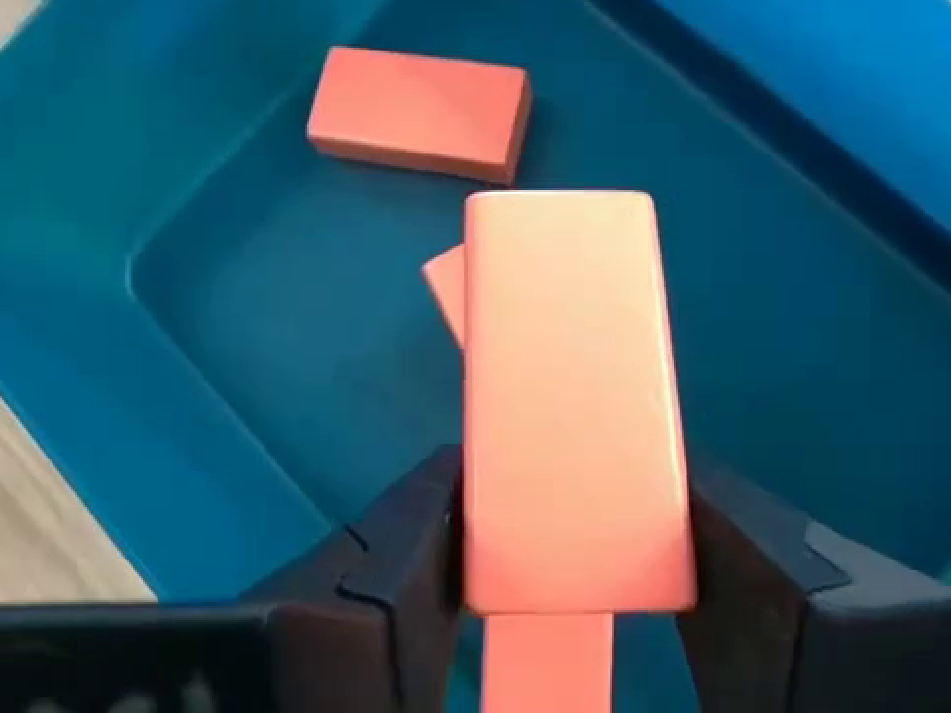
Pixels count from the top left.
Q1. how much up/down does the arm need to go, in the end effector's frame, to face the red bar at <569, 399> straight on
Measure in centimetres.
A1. Roughly 2.0 cm up.

